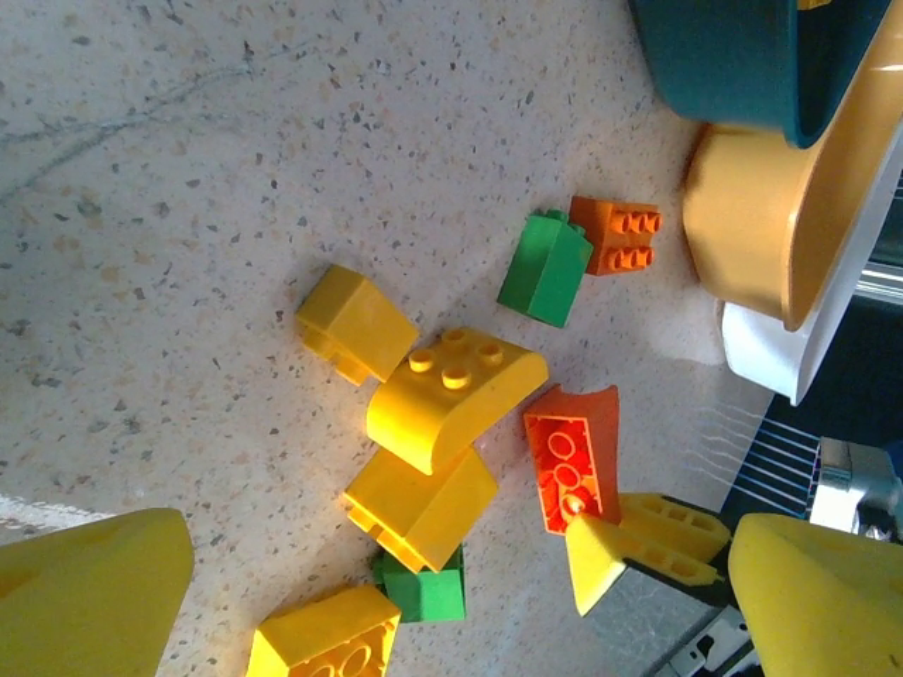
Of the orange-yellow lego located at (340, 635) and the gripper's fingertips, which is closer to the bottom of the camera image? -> the orange-yellow lego located at (340, 635)
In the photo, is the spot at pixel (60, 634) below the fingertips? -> yes
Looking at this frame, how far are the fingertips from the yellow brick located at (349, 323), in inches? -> 2.9 in
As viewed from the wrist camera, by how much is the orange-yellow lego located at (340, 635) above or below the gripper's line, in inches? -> down by 3.8 in
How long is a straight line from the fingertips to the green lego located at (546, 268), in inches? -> 5.5 in
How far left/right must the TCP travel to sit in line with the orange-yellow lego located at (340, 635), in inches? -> left by 1.5 in
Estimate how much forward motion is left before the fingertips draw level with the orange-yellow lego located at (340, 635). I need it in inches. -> 1.9 in
